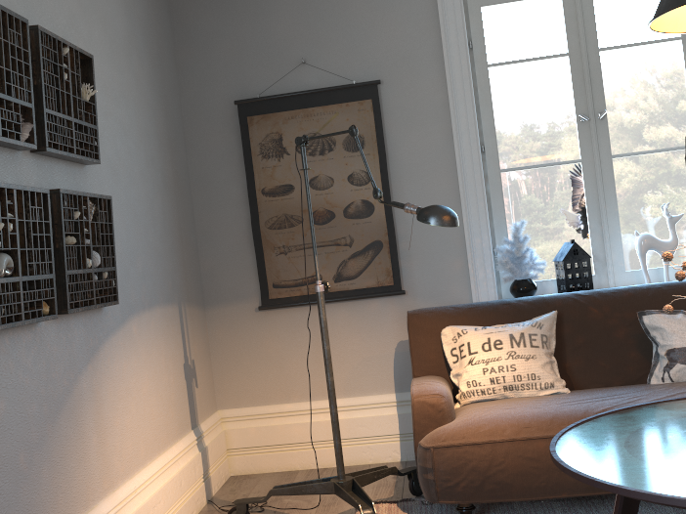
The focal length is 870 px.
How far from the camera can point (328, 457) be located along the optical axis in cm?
462

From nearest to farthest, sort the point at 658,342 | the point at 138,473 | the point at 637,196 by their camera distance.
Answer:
the point at 138,473
the point at 658,342
the point at 637,196

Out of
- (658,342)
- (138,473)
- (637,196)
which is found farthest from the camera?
(637,196)

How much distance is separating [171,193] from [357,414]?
1515 millimetres

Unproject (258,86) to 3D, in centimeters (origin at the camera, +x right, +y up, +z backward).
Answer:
(-46, 92, -467)

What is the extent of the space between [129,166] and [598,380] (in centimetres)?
226

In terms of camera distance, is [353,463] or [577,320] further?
[353,463]

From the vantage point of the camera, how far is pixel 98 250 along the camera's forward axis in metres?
3.14

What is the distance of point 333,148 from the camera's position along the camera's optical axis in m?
4.59

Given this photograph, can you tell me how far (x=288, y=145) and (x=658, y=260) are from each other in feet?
6.59

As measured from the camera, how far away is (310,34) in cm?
463

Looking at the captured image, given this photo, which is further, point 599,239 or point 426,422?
point 599,239

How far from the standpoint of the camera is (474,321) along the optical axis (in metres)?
3.96

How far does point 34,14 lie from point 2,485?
1.59m

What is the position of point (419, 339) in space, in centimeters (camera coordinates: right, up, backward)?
(35, -38, -399)

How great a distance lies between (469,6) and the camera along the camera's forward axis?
459 centimetres

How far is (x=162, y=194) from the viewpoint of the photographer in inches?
165

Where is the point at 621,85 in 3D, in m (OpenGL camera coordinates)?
(1.43, 0.89, -4.52)

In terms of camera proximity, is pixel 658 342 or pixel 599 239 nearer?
pixel 658 342

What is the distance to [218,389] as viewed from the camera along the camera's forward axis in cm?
472

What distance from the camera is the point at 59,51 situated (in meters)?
2.97

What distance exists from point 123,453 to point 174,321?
3.10 ft

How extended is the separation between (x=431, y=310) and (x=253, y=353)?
1.15 metres
